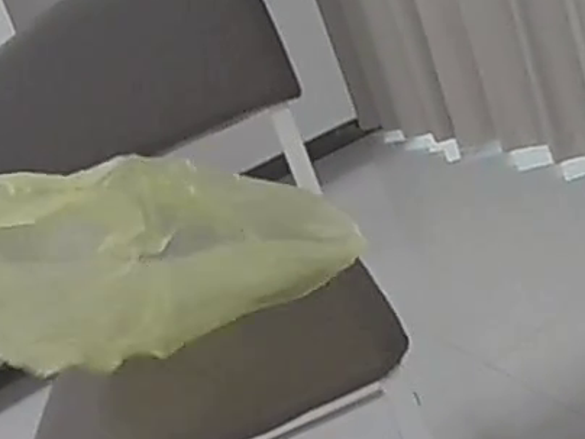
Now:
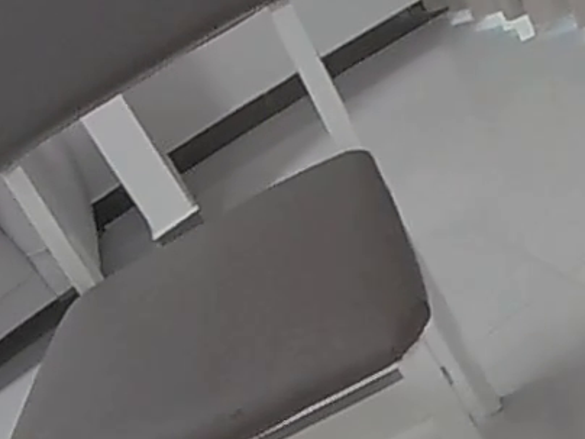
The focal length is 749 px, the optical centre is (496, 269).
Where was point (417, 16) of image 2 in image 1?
[351, 133]
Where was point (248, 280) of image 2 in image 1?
[250, 324]
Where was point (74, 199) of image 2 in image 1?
hidden
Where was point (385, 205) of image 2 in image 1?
[364, 272]
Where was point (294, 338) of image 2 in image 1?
[300, 361]
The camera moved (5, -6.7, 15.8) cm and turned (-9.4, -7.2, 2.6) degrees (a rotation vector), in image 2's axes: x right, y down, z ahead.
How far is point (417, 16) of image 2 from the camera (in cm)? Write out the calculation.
Same point in image 1: (351, 133)
Lens distortion: too large to triangulate
Depth by eye ≈ 276.7 cm
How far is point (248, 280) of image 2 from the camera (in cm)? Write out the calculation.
Same point in image 1: (250, 324)
Lens distortion: too large to triangulate
Depth by eye ≈ 59.3 cm
